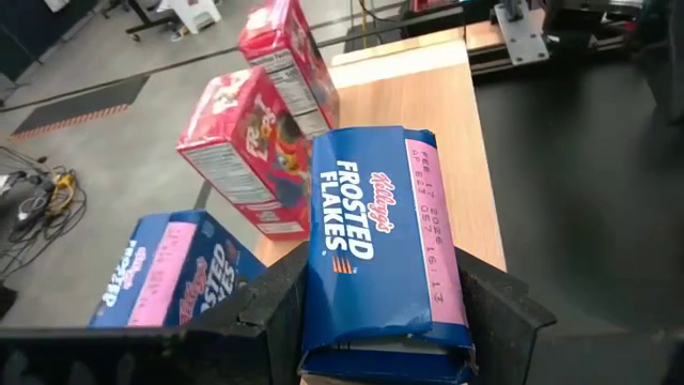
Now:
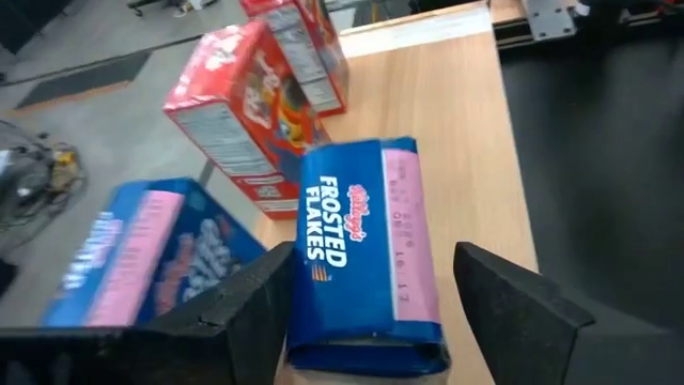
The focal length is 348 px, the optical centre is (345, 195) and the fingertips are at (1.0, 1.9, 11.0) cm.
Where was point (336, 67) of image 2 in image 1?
[326, 99]
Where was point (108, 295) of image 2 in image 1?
[141, 311]
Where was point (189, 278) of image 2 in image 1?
[204, 295]
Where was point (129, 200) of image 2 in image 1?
[153, 230]
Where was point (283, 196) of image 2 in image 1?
[281, 219]
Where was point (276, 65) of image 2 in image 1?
[272, 105]
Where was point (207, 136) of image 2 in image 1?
[214, 170]
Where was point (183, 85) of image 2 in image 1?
[193, 127]
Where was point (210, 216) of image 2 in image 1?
[219, 241]
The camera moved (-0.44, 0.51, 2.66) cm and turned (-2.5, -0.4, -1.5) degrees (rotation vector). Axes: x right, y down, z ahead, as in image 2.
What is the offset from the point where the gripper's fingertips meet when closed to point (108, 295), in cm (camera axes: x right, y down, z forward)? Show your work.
Same point in image 1: (141, 311)
Lens distortion: small
Corrected for the turn = (141, 311) rotated by (2.5, 0.4, 1.5) degrees = (144, 289)
Disparity in x = 144 − 108 = 36 px
Pixels from centre = 144 − 345 = -201 px
Depth = (focal length × move right − pixels from centre × move ahead) / disparity = (348 × (-0.44) − (-201) × 2.66) / 36 = (-153.12 − (-534.66)) / 36 = 381.54 / 36 = 10.6 cm
Right of the camera = (x − centre x) × depth / focal length = (108 − 345) × 10.6 / 348 = -7.2 cm
Down from the camera = (y − centre y) × depth / focal length = (295 − 195) × 10.6 / 348 = 3.0 cm
From the fingertips = (right, down, depth) − fingertips = (-7.2, 3.0, 10.6) − (1.0, 1.9, 11.0) = (-8.2, 1.1, -0.4) cm
Between the fingers? no
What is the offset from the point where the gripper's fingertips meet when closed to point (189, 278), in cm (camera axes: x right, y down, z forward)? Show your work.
Same point in image 1: (204, 295)
Lens distortion: small
Corrected for the turn = (204, 295) rotated by (2.5, 0.4, 1.5) degrees = (206, 275)
Disparity in x = 206 − 189 = 17 px
Pixels from centre = 206 − 345 = -139 px
Depth = (focal length × move right − pixels from centre × move ahead) / disparity = (348 × (-0.44) − (-139) × 2.66) / 17 = (-153.12 − (-369.74)) / 17 = 216.62 / 17 = 12.7 cm
Right of the camera = (x − centre x) × depth / focal length = (189 − 345) × 12.7 / 348 = -5.7 cm
Down from the camera = (y − centre y) × depth / focal length = (278 − 195) × 12.7 / 348 = 3.0 cm
From the fingertips = (right, down, depth) − fingertips = (-5.7, 3.0, 12.7) − (1.0, 1.9, 11.0) = (-6.7, 1.1, 1.7) cm
Between the fingers? no
